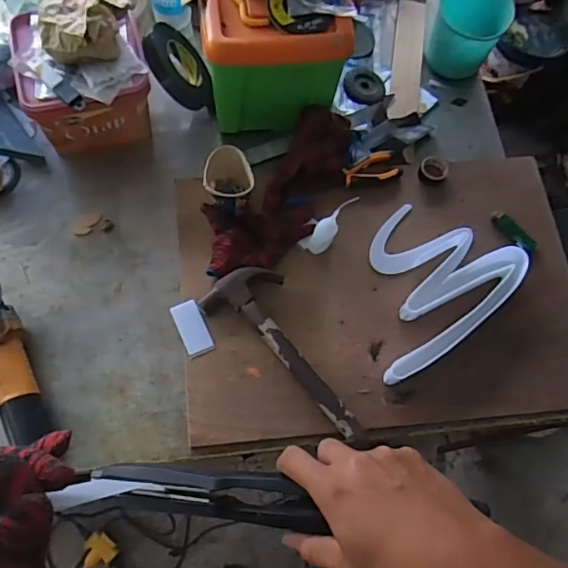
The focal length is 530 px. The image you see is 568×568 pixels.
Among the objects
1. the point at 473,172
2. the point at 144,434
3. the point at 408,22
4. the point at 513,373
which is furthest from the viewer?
the point at 408,22

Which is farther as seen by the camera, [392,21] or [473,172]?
[392,21]

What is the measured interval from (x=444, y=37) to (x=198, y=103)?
1.398ft

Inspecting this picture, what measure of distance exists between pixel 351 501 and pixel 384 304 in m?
0.471

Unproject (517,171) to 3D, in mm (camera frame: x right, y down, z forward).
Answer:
(384, -184, 905)

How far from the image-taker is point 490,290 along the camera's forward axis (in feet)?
2.557

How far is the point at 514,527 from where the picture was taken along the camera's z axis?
143.6 cm

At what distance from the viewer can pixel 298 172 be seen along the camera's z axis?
82.3 centimetres

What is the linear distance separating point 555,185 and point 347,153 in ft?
3.555

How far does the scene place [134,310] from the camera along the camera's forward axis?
768 mm

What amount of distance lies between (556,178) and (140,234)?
1362 millimetres

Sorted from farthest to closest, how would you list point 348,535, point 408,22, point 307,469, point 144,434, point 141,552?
1. point 141,552
2. point 408,22
3. point 144,434
4. point 307,469
5. point 348,535

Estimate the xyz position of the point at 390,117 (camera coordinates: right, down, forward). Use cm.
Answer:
(17.8, -27.9, 92.0)

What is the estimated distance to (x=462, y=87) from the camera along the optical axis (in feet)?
3.172

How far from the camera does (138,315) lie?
766mm

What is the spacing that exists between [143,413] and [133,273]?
21.4 cm

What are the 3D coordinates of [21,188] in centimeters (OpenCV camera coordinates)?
(-42.4, -15.3, 84.2)

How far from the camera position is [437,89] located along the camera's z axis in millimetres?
964

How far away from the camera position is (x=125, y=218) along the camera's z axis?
83.0 cm

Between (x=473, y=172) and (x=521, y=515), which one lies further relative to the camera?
(x=521, y=515)

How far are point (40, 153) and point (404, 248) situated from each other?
60.2 cm

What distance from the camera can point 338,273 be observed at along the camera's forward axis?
0.806 metres

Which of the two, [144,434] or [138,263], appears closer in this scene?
[144,434]
